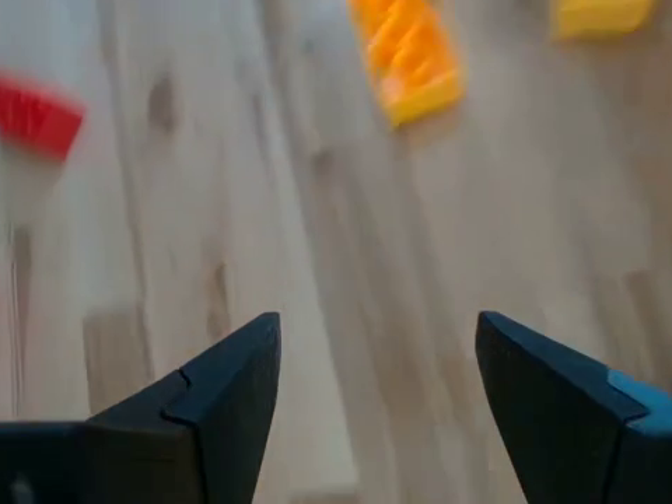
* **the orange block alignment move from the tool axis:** 1.6 centimeters right; 6.4 centimeters up
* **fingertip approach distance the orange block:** 10.3 centimeters
